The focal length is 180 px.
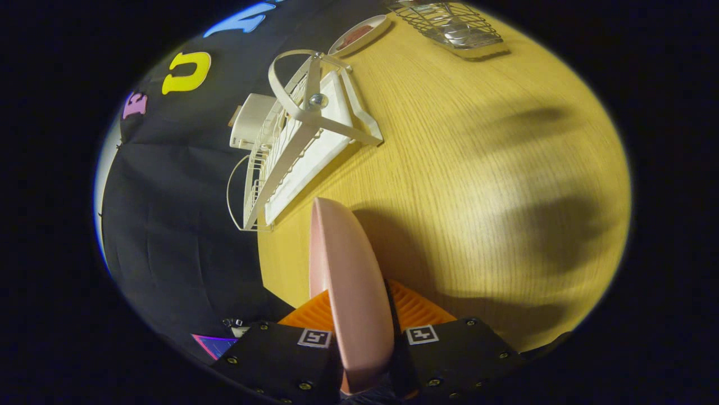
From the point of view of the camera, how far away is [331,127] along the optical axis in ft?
0.462

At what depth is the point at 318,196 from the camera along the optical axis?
26.4 cm

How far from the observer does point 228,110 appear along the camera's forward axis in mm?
554

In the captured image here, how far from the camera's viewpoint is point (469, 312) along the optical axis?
0.305 ft

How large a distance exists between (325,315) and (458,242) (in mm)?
98

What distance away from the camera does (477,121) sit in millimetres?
103

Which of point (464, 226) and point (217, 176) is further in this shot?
point (217, 176)

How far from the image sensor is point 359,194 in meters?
0.194

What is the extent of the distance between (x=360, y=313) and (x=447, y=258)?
2.97 inches

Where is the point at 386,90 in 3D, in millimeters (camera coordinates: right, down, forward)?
(27, -173, 184)

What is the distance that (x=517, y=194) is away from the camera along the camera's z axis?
8.2 cm

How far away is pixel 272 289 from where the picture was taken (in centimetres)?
46.4

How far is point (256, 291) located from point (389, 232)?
3.369 ft

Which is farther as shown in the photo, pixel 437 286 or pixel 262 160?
pixel 262 160

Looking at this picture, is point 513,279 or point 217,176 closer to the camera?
point 513,279

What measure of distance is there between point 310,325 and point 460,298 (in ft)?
0.320

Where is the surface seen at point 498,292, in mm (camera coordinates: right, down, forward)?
(84, 60, 82)

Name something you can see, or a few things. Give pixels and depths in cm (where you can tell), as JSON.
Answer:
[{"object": "pink plate", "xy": [348, 282]}, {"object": "wooden table", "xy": [477, 169], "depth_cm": 10.4}, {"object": "white wire dish rack", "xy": [298, 141]}, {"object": "small oval dish", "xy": [359, 34]}, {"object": "black cloth wall", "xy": [168, 197]}, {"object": "dark wire basket", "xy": [449, 25]}]
